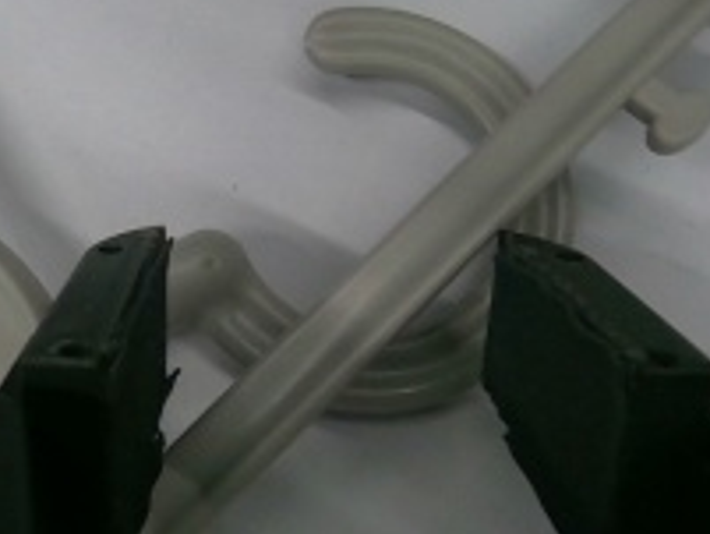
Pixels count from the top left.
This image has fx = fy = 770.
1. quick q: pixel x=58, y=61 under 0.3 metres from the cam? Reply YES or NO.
YES
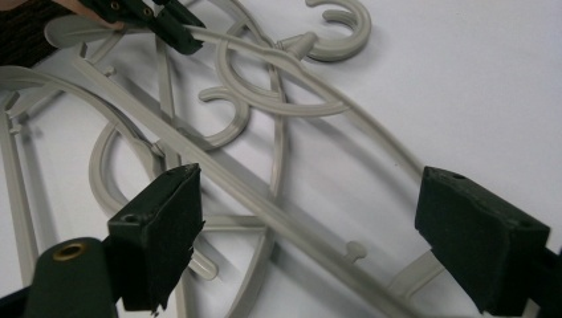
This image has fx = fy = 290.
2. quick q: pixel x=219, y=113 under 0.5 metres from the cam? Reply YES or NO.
YES
